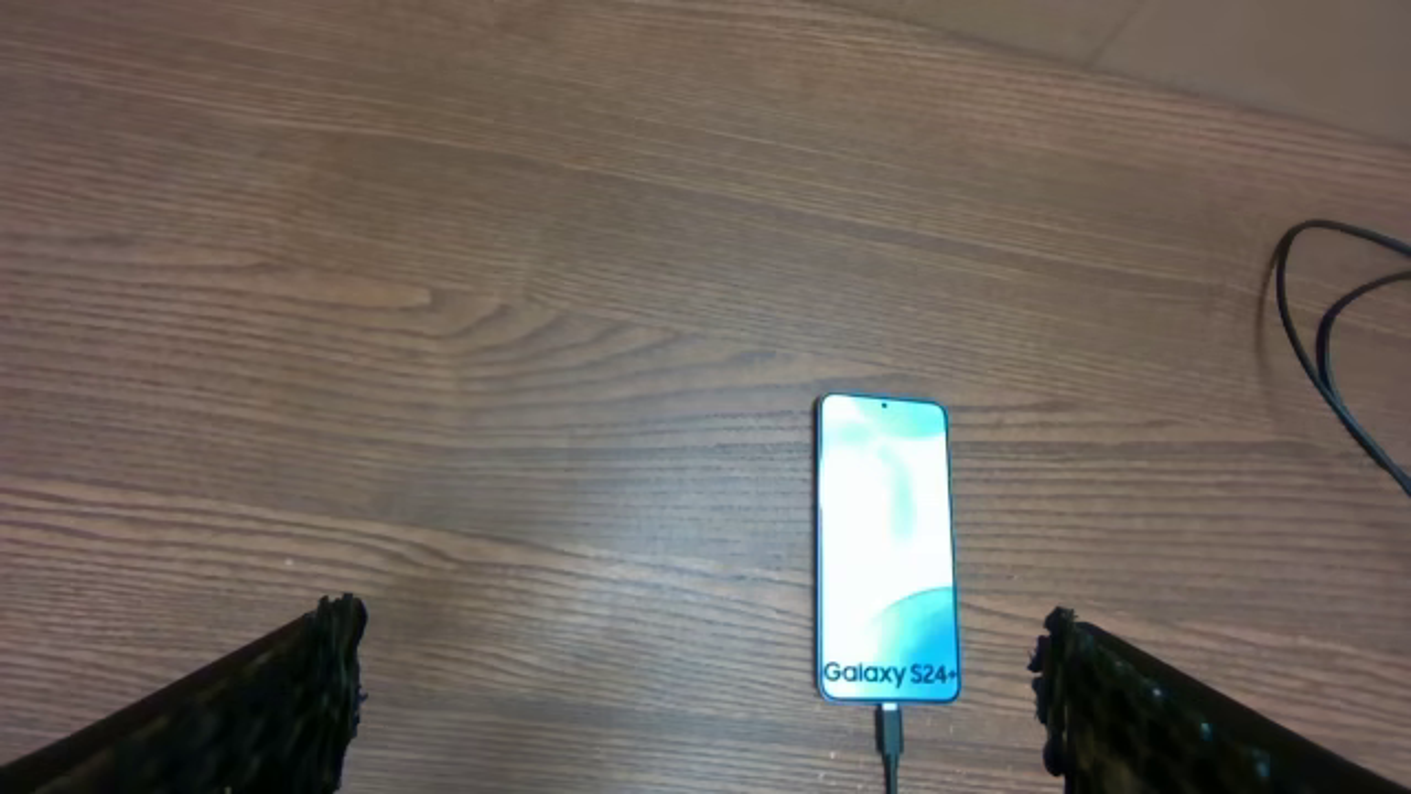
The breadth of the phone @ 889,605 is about 0.07 meters.
